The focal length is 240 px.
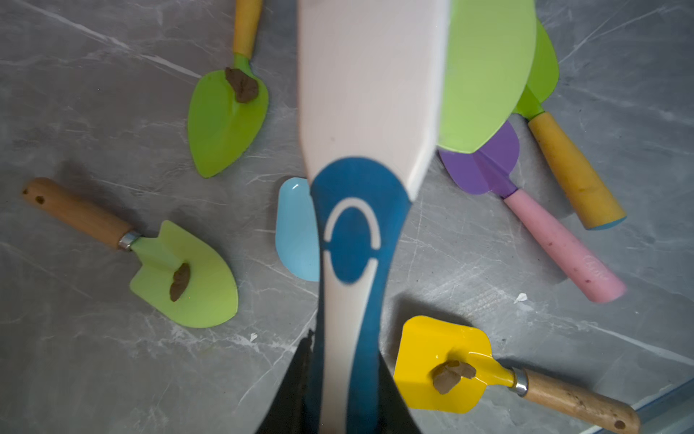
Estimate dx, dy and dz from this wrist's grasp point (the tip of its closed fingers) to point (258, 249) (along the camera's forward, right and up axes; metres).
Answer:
(0.132, -0.076, 0.019)

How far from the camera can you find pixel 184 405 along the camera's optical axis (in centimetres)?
22.1

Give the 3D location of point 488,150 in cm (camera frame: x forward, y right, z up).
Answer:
(22.6, 13.9, 5.4)

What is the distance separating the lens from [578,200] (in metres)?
0.199

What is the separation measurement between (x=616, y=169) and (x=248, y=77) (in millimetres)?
356

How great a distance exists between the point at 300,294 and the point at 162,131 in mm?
197

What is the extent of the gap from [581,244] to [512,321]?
0.083 m

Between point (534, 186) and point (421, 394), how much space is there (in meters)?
0.203

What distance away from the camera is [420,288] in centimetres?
22.4

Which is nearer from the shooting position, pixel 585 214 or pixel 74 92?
pixel 585 214

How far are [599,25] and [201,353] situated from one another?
1.577 feet

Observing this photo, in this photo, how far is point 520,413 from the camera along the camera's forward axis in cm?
21.9

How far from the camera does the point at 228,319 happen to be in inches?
8.64

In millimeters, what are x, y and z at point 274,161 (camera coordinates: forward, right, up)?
(231, -62, 46)

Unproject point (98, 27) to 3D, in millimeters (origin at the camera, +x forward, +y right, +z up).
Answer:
(240, -239, 173)

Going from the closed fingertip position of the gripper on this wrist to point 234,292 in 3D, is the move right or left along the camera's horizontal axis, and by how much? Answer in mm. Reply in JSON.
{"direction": "left", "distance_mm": 94}

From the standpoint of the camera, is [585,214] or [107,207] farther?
[107,207]

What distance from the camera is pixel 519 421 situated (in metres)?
0.219

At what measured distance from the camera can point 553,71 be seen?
22.9cm

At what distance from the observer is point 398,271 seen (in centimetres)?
22.5

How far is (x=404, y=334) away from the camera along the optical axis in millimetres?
204

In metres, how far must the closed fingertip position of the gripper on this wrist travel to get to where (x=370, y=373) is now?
0.042

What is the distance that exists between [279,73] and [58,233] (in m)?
0.253

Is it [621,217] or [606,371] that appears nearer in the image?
[621,217]

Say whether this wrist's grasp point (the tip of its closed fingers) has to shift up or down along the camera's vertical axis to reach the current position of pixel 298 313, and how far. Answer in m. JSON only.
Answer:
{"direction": "down", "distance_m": 0.035}
